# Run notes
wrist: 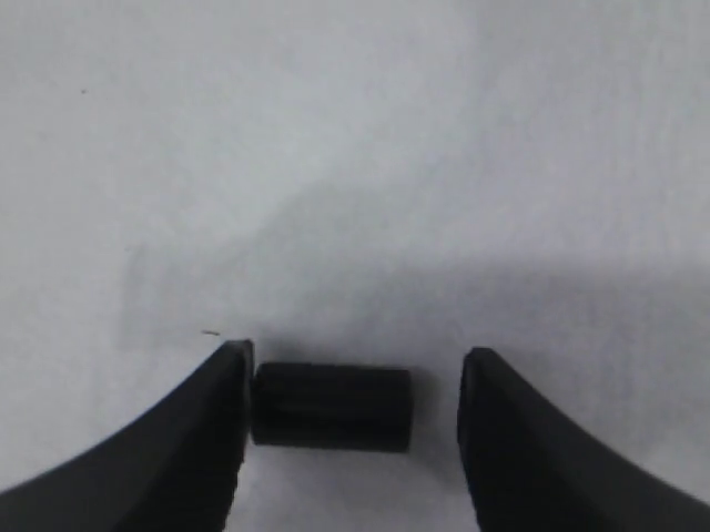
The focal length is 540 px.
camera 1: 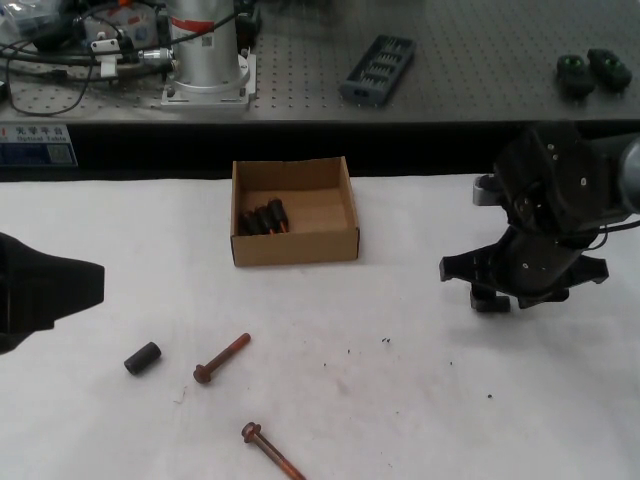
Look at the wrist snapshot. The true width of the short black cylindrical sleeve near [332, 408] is 1.7 centimetres.
